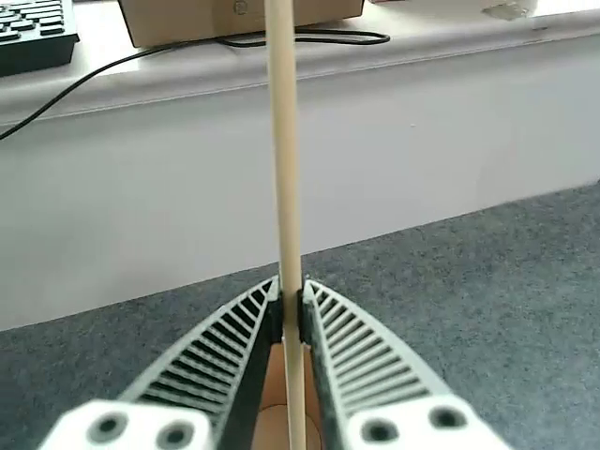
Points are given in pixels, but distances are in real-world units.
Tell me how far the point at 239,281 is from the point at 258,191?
12.9cm

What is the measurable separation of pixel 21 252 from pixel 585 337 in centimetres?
60.5

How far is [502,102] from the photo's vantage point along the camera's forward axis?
0.517 metres

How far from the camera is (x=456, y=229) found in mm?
616

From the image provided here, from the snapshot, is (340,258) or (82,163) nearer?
(82,163)

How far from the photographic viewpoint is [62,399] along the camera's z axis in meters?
0.412

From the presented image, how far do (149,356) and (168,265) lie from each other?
0.101 meters

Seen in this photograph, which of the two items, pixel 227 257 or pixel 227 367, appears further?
pixel 227 257

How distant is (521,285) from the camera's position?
53.3 cm

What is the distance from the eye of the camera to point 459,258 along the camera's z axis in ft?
1.873

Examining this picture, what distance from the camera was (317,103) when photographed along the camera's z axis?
43.3cm

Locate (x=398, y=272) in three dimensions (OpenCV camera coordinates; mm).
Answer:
(133, 65, 549)

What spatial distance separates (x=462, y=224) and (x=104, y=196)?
0.481 metres

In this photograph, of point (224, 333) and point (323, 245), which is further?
point (323, 245)

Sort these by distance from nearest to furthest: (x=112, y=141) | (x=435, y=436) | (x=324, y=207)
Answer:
(x=435, y=436), (x=112, y=141), (x=324, y=207)

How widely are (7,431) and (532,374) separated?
515 millimetres

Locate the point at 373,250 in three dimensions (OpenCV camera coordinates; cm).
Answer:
(10.6, 4.0, 58.0)

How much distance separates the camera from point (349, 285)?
532mm

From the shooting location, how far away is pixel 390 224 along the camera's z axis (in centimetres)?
58.5

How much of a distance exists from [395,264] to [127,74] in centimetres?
38.5

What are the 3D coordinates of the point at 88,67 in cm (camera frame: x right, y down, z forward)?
(-17.3, -12.9, 35.3)

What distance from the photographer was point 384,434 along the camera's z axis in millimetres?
73

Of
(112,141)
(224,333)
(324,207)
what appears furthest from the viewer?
(324,207)
